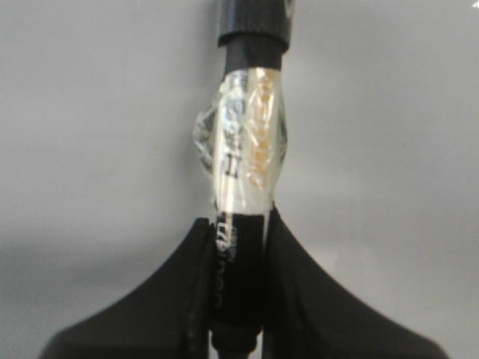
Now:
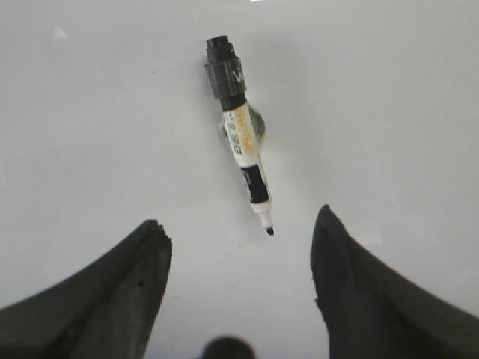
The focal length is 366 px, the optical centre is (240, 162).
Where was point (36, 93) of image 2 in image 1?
out of view
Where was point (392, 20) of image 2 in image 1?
out of view
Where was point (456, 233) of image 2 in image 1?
out of view
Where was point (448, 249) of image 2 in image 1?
out of view
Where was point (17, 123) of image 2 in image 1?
out of view
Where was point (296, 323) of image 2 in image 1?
out of view
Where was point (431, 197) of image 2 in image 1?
out of view
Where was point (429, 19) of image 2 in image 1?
out of view
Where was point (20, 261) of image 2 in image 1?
out of view
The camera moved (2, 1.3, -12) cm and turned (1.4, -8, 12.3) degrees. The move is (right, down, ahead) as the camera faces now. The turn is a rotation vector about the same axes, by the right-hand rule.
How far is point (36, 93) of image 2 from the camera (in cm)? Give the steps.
In image 1: out of view, so can't triangulate
Estimated depth ~ 24.0 cm
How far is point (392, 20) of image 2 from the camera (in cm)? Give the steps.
In image 1: out of view, so can't triangulate
Estimated depth ~ 22.8 cm
